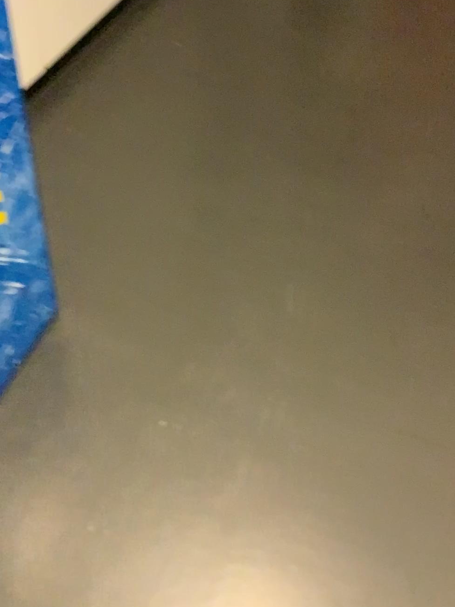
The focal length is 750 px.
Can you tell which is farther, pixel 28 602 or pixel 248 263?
pixel 248 263

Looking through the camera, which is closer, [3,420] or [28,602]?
[28,602]

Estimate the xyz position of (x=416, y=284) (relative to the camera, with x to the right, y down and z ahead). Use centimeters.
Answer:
(47, -5, 186)

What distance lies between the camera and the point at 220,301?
1782 mm

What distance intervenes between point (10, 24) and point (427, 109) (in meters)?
1.32

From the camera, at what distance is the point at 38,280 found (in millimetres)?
1580

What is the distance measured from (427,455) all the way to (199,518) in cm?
48

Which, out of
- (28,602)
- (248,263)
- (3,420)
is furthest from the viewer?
(248,263)

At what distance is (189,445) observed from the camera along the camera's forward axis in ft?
4.99

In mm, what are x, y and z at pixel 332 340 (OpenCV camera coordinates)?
(242, 84, 1724)

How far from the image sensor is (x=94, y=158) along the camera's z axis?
83.7 inches

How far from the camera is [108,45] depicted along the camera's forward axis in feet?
8.42

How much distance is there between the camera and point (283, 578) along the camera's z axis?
4.44 ft

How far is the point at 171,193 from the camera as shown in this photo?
2.04m

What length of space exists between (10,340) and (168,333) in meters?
0.35

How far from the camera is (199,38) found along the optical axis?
2626mm

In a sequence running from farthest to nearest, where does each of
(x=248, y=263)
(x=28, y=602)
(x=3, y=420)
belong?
(x=248, y=263)
(x=3, y=420)
(x=28, y=602)

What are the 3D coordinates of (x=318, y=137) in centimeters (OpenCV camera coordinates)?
(28, -51, 227)

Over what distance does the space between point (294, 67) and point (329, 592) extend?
178cm

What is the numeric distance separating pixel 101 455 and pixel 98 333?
31 centimetres

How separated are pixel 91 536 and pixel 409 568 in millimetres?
578

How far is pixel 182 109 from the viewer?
2319 millimetres
